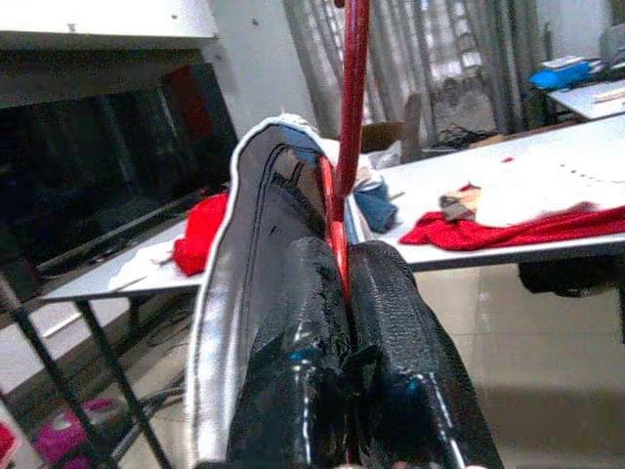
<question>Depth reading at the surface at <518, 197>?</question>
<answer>59.0 centimetres.</answer>
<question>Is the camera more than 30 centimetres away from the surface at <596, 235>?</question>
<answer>Yes.</answer>
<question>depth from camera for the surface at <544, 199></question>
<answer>56.1 centimetres.</answer>
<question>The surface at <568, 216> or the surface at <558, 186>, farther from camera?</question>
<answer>The surface at <558, 186>.</answer>
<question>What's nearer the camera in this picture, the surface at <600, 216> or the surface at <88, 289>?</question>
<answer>The surface at <600, 216>.</answer>
